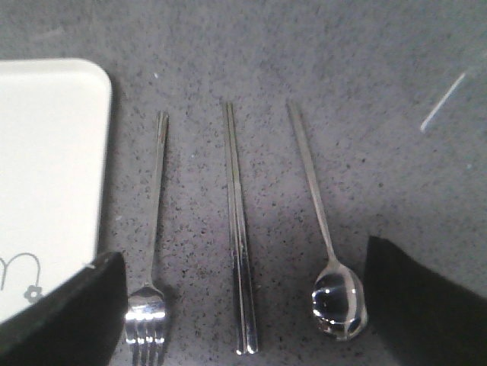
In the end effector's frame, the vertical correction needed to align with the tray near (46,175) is 2.8 centimeters down.
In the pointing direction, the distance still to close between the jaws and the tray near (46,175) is 16.2 centimeters.
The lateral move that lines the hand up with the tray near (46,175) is 14.9 centimeters left.
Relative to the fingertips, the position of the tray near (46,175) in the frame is higher.
